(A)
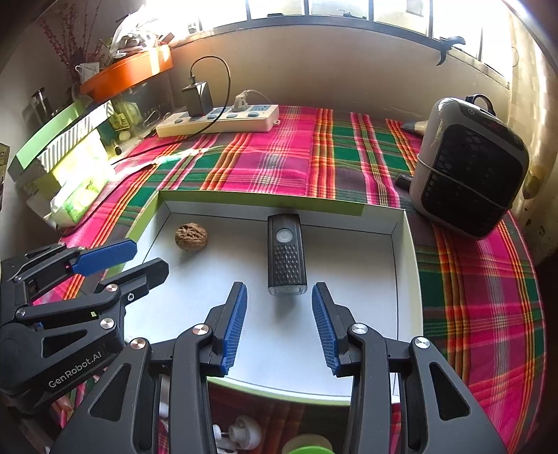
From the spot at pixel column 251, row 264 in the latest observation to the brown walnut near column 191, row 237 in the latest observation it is six centimetres.
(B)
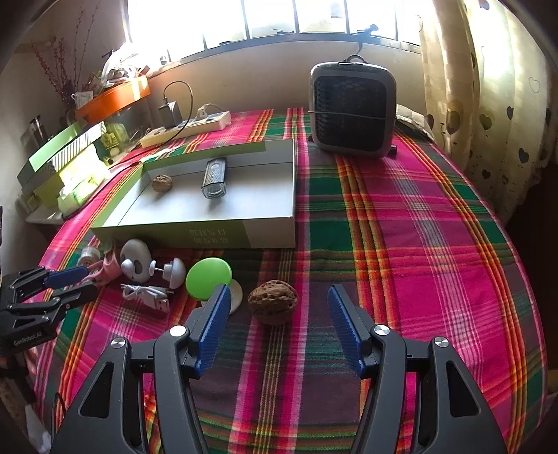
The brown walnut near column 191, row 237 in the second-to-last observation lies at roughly seventeen centimetres from the camera.
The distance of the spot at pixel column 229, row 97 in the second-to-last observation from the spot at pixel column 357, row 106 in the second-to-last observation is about thirty-two centimetres.
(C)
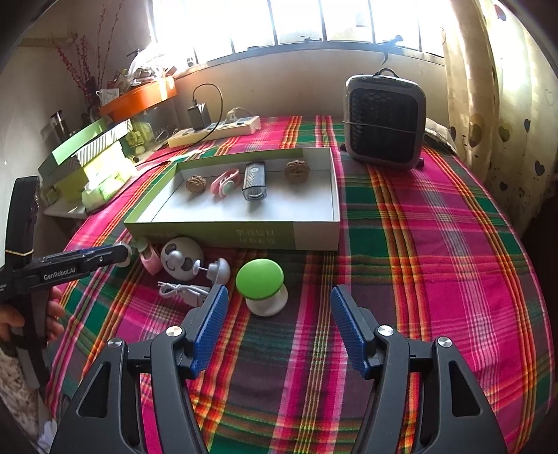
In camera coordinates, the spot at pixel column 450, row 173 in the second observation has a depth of twenty-four centimetres.
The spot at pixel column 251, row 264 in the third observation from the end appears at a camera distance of eighteen centimetres.
